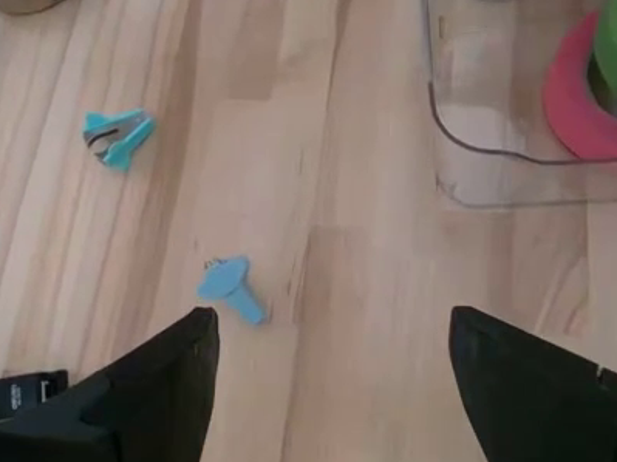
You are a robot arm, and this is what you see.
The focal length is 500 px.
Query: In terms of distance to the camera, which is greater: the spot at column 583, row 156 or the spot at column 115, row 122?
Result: The spot at column 115, row 122.
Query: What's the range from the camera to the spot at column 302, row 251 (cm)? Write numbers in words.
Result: Thirty-seven centimetres.
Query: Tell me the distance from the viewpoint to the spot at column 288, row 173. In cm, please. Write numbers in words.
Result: Thirty-nine centimetres.
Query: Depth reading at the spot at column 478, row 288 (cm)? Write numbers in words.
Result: Thirty-four centimetres.
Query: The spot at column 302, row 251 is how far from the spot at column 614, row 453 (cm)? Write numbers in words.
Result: Thirty-one centimetres.
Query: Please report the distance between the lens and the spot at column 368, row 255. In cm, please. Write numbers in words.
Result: Thirty-six centimetres.
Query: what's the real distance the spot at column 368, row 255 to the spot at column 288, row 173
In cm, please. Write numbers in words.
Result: Nine centimetres.
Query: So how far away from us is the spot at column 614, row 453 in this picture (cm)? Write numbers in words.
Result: Six centimetres.
